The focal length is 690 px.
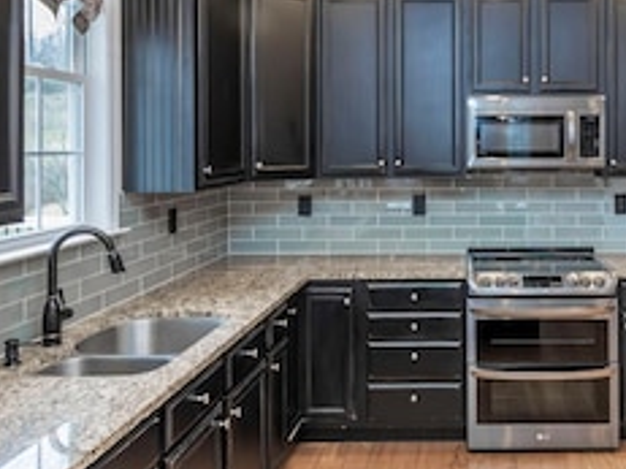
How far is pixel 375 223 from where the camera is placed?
4115mm

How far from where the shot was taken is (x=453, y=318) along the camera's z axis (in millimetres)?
3508

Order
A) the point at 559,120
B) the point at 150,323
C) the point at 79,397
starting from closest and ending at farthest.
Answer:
the point at 79,397 → the point at 150,323 → the point at 559,120

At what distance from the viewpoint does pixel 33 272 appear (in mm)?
2671

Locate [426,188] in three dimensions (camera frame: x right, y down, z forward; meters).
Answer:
(0.69, -0.28, 4.01)

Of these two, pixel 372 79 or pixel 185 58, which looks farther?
pixel 372 79

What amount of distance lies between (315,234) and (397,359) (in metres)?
0.95

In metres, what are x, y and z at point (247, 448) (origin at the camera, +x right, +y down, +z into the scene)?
(-0.20, 0.78, 2.86)

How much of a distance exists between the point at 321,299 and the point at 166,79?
130 centimetres

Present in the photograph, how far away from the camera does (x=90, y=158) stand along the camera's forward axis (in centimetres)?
322

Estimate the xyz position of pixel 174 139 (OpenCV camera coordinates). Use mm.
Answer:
(-553, -430, 3166)

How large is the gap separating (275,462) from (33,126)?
169 centimetres

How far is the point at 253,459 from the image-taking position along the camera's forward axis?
293cm

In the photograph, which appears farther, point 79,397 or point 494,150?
point 494,150

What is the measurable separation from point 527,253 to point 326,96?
4.70 feet

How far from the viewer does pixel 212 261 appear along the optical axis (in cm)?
412

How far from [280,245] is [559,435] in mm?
1874

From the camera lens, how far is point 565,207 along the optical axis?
3.82m

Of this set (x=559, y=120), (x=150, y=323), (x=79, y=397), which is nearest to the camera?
(x=79, y=397)

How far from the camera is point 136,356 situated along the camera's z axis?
2.70 meters

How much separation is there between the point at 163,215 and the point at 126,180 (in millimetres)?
371

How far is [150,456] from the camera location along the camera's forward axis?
205 cm

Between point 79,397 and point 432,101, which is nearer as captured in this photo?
point 79,397
